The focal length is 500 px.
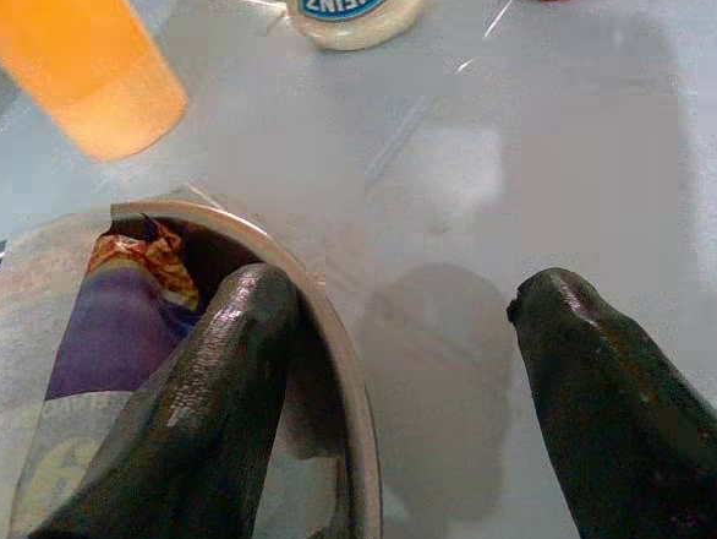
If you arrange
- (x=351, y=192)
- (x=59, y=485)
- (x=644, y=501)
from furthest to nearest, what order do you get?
1. (x=351, y=192)
2. (x=59, y=485)
3. (x=644, y=501)

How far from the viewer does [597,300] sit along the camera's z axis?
0.080 meters

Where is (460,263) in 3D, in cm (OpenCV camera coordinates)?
(2.7, -0.2, 13.2)

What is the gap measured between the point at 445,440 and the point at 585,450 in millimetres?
36

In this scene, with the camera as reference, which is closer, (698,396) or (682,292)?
(698,396)

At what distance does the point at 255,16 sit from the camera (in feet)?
0.808

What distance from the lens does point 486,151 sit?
149 millimetres

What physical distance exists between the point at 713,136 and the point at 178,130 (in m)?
0.189

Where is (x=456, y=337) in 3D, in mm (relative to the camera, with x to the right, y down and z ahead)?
(24, 16, 119)

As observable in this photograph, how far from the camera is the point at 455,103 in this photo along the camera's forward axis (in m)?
0.165

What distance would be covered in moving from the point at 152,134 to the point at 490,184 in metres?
0.145

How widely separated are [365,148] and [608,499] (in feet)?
0.413

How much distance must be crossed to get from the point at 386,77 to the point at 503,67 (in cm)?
4.3

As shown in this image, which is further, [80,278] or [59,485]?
[80,278]

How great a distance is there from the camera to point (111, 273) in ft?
0.399

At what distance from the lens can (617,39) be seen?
15.9 cm

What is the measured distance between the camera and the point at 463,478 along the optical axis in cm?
9.8

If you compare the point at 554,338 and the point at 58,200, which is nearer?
the point at 554,338

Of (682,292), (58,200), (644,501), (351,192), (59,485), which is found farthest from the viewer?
(58,200)

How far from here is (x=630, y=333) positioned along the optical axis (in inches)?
2.77

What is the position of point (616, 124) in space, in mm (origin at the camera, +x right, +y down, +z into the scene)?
(74, -41, 140)

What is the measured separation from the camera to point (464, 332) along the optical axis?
0.119m

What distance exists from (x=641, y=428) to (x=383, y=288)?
8.1cm
